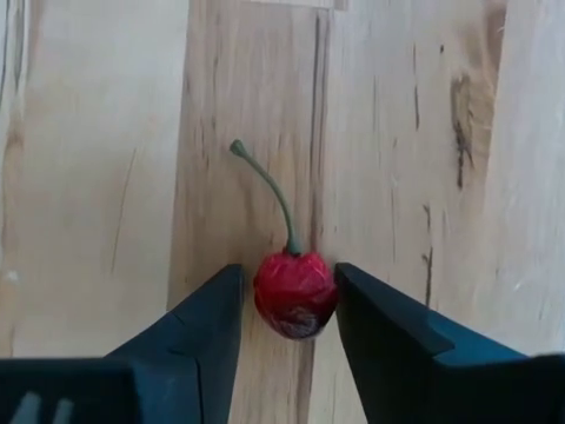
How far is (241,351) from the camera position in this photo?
0.112 m

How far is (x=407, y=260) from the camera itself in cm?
11.7

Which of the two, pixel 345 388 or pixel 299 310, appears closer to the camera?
pixel 299 310

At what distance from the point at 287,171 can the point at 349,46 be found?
0.137 feet

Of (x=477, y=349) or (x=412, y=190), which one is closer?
(x=477, y=349)

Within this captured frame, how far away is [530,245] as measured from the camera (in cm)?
12.2

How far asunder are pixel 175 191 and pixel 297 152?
0.039m

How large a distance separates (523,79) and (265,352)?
11.2 centimetres

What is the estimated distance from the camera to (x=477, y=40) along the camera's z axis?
11.5cm

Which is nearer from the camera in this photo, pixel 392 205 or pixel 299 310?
pixel 299 310

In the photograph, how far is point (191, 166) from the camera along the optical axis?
10.8 cm

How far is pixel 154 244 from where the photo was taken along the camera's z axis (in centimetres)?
10.7

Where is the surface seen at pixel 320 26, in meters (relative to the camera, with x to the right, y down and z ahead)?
(0.011, -0.054, 0.113)

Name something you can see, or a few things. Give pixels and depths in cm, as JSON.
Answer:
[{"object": "small red cherry", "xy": [294, 292], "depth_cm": 9.5}]

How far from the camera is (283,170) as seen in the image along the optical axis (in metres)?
0.117

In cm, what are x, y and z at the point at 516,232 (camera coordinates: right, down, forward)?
(7.1, 0.6, 12.1)

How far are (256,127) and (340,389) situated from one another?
0.084 metres

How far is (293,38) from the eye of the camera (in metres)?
0.114
